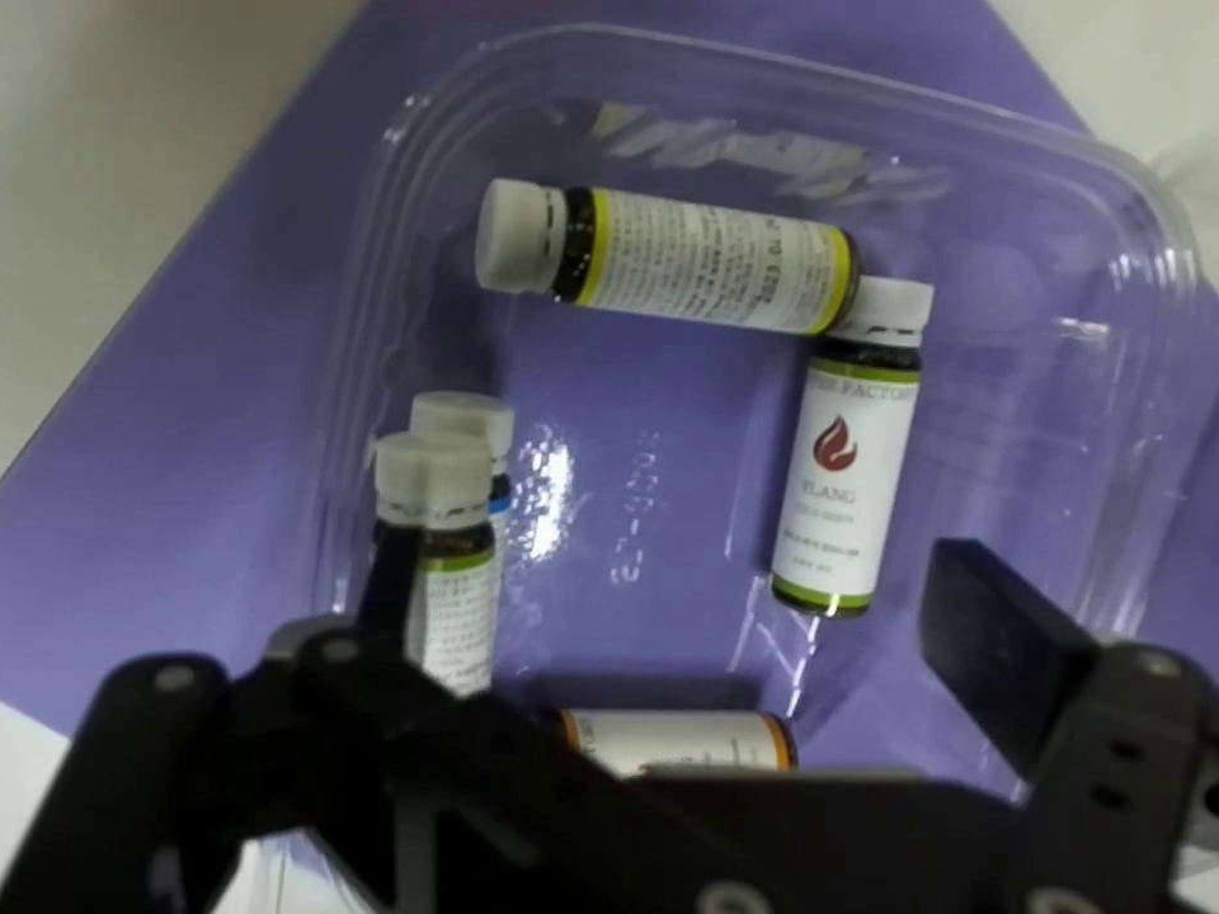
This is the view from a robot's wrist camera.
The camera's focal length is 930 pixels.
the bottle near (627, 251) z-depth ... 18.6 cm
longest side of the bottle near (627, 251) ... 8.4 cm
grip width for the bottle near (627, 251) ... 2.3 cm
